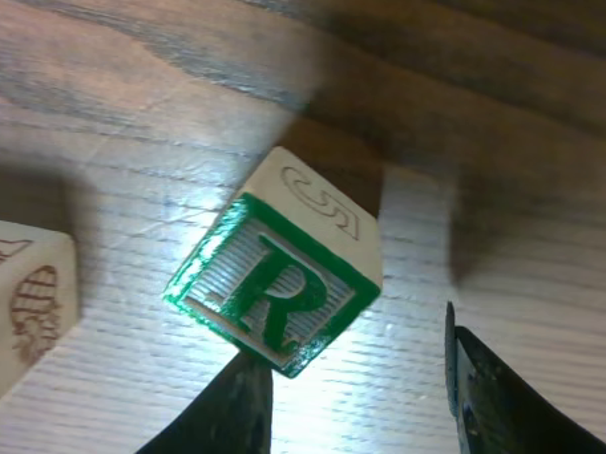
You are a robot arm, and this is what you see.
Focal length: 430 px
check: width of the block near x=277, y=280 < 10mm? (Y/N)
N.
